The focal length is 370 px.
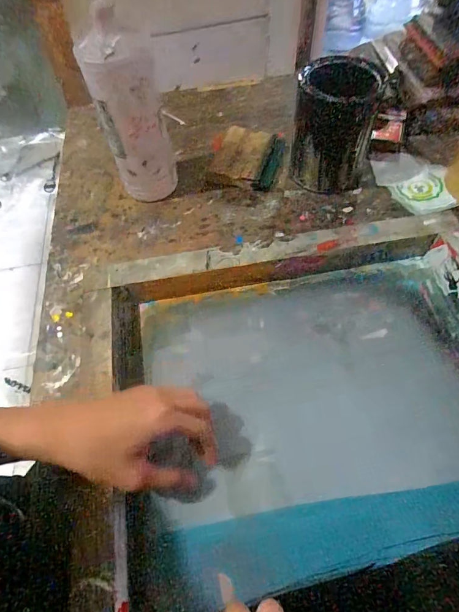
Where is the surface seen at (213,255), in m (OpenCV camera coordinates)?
(-0.020, -0.062, 0.455)

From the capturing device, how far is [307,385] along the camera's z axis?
0.436 m

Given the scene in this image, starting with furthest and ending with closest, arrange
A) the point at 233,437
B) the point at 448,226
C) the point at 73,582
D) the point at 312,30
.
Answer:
1. the point at 312,30
2. the point at 448,226
3. the point at 233,437
4. the point at 73,582

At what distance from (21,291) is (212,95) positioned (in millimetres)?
999

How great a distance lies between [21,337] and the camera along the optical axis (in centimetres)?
127.7

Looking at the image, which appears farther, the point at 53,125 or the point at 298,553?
the point at 53,125

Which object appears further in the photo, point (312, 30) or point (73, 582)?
point (312, 30)

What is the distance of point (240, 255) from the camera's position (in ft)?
1.483

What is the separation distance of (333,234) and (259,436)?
25.8cm

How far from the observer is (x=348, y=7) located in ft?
4.590

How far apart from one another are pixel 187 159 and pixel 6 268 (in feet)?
3.352

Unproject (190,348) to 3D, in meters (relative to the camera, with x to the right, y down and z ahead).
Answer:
(-0.045, 0.050, 0.437)

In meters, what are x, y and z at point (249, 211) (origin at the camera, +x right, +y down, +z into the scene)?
(0.029, -0.139, 0.549)

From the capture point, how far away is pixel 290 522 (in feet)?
1.132

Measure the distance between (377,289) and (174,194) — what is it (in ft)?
1.059

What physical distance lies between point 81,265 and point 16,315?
3.161 ft

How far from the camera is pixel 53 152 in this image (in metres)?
1.614

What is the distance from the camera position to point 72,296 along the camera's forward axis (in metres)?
0.485

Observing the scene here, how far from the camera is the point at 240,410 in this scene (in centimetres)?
42.8

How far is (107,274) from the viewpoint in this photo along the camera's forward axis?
0.447 meters

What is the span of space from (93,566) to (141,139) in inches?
17.87

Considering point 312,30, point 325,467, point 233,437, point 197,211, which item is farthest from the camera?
point 312,30

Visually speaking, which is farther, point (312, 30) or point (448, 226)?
point (312, 30)
